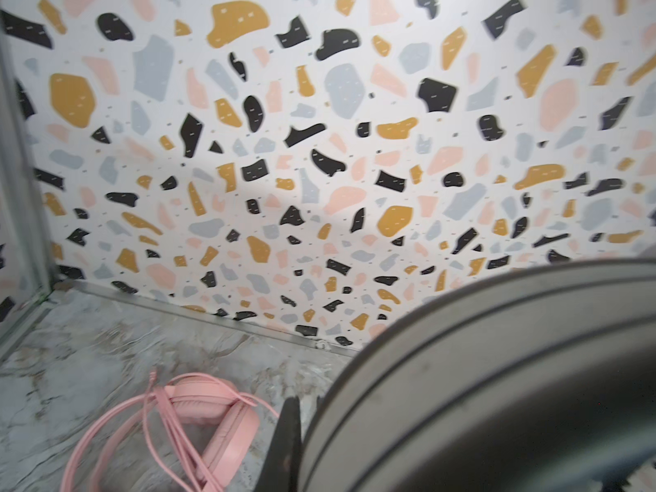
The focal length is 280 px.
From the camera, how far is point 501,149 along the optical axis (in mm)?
448

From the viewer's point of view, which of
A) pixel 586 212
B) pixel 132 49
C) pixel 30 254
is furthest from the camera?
pixel 586 212

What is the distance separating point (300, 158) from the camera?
16.85 inches

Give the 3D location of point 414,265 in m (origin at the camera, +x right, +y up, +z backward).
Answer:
(0.173, -0.039, -0.565)

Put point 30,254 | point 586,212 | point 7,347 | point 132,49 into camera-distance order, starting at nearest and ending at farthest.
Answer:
point 132,49
point 7,347
point 30,254
point 586,212

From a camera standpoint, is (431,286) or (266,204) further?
(431,286)

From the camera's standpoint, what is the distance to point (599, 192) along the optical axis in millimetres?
502

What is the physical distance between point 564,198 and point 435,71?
32.2 cm

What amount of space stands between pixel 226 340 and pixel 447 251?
473 mm

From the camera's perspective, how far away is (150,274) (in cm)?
52.8

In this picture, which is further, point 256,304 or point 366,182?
point 256,304

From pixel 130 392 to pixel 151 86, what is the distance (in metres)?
0.43

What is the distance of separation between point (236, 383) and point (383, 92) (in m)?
0.51

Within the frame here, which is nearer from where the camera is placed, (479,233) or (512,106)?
(512,106)

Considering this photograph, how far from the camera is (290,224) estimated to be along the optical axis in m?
0.49

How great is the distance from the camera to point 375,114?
1.325ft

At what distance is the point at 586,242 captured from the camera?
0.56m

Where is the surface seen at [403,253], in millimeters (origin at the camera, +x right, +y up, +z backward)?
(146, -17, -547)

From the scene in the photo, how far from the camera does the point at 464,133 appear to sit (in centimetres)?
43.0

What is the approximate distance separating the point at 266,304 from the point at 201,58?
0.42 metres

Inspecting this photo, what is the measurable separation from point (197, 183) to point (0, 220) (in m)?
0.30

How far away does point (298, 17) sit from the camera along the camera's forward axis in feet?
1.11

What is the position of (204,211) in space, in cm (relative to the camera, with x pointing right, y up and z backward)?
(-21.2, 5.3, -46.3)
